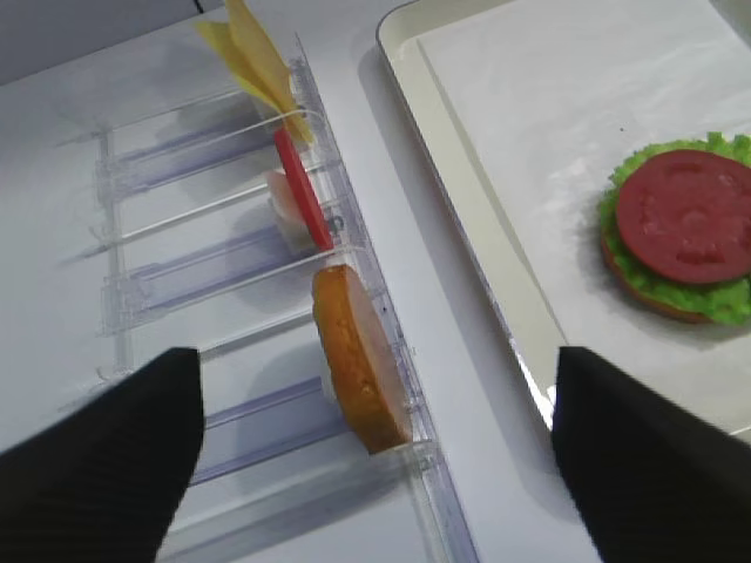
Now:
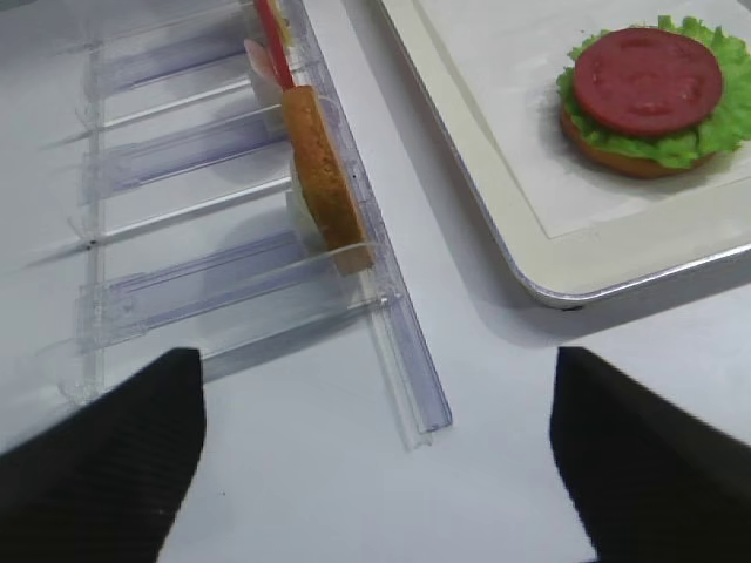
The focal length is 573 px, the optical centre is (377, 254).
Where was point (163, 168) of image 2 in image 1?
[187, 291]
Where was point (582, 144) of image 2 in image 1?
[626, 283]
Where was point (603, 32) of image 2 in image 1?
[648, 151]
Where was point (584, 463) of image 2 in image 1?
on the gripper
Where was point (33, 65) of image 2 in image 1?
[41, 157]
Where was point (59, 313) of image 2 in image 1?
hidden
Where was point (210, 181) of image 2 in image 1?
[236, 308]
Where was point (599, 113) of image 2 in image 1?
[644, 258]
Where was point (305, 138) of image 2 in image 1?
[344, 357]
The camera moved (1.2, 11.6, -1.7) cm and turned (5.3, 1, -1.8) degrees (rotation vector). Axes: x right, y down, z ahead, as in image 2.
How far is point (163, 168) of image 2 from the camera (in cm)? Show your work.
Match in image 1: (187, 291)
Lens distortion: small
Corrected for the turn = (187, 291) rotated by (-5.3, -1, 1.8) degrees = (172, 339)
Disparity in y = 339 - 168 = 171 px
Pixels from centre = 339 - 254 = 85 px
Depth = (focal length * move down - pixels from centre * move ahead) / disparity = (573 * 11.6 - 85 * (-1.7)) / 171 = (6646.8 - (-144.5)) / 171 = 6791.3 / 171 = 39.7 cm
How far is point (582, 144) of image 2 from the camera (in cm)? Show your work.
Match in image 1: (626, 283)
Lens distortion: small
Corrected for the turn = (626, 283) rotated by (-5.3, -1, 1.8) degrees = (615, 344)
Disparity in y = 344 - 144 = 200 px
Pixels from centre = 344 - 254 = 90 px
Depth = (focal length * move down - pixels from centre * move ahead) / disparity = (573 * 11.6 - 90 * (-1.7)) / 200 = (6646.8 - (-153)) / 200 = 6799.8 / 200 = 34.0 cm
